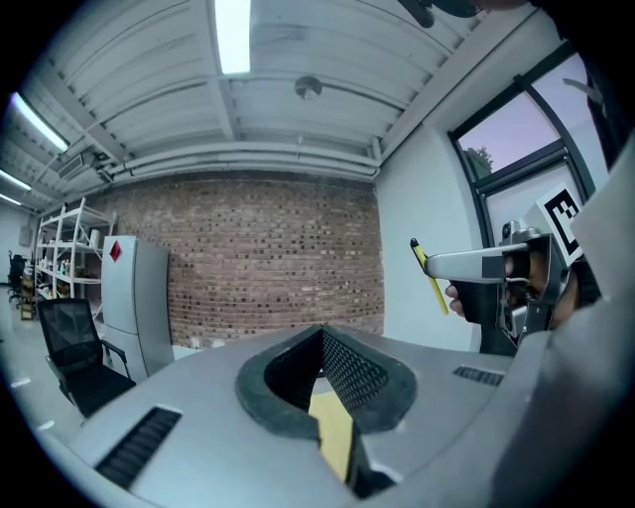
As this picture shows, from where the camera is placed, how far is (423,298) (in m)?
1.232

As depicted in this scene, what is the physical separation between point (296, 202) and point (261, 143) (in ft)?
2.458

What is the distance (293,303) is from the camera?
1552 mm

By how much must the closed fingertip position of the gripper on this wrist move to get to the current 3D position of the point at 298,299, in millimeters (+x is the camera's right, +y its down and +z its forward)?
(-246, 457, 1460)

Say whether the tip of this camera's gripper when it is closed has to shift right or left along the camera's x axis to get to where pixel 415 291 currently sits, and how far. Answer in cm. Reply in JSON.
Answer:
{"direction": "right", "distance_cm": 94.8}

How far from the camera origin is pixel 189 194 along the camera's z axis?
141.0cm

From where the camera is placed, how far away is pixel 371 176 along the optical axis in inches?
70.33

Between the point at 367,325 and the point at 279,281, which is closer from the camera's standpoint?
the point at 279,281

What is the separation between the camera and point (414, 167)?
1.296 meters

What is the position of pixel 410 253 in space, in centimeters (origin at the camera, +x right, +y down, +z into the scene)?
(93.8, 1.5, 142.6)

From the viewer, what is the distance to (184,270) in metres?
1.309

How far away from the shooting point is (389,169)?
1.682 metres

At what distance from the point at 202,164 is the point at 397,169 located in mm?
2294

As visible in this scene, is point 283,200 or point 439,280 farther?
point 283,200

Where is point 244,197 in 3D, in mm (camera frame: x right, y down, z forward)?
(-875, -628, 1574)

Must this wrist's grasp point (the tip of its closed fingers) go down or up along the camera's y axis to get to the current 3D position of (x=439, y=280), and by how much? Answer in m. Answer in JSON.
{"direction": "down", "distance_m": 0.188}

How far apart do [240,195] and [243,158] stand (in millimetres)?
427

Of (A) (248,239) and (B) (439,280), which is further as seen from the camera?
(A) (248,239)

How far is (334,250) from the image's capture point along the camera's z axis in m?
1.743

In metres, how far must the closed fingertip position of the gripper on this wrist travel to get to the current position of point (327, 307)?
1.627

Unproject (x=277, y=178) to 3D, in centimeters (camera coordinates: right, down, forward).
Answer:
(-52.7, -91.3, 170.0)

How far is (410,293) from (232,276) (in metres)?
1.869

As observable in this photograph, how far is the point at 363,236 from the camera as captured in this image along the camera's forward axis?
6.090 ft

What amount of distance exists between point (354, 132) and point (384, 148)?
0.408 meters

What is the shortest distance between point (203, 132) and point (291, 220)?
5.147ft
